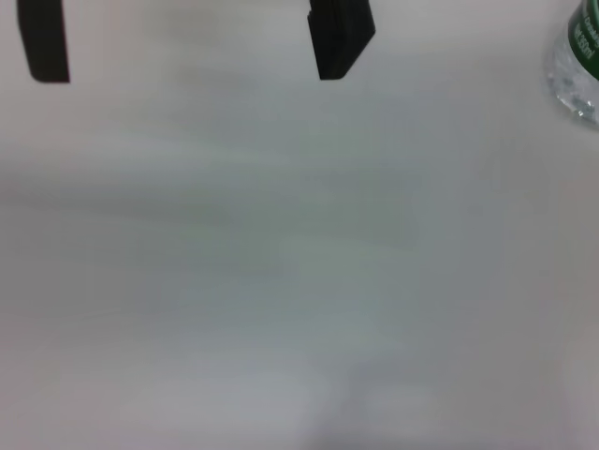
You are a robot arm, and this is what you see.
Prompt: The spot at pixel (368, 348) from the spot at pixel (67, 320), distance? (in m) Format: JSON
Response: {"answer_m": 0.115}

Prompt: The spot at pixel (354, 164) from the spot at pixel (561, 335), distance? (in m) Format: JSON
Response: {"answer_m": 0.111}

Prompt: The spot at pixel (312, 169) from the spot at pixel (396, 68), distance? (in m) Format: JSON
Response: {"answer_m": 0.071}

